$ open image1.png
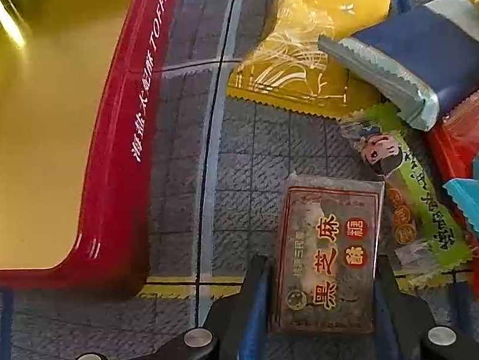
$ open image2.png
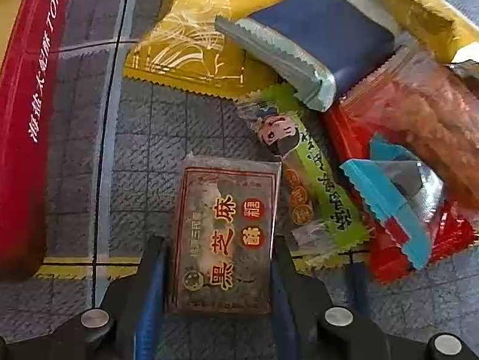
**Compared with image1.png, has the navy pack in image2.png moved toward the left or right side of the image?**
left

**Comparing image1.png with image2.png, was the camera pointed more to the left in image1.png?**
yes

